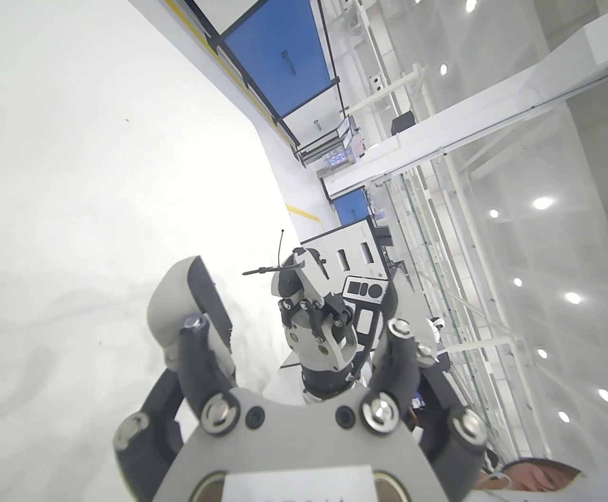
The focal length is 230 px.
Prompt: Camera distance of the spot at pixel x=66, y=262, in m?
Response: 0.15

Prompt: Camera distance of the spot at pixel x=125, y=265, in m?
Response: 0.19

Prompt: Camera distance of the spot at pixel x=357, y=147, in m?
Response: 3.93

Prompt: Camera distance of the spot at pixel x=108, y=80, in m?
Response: 0.23

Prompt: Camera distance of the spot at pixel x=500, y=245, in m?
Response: 3.49

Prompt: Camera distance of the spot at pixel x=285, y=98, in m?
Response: 2.29

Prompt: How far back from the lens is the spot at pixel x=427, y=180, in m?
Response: 4.34

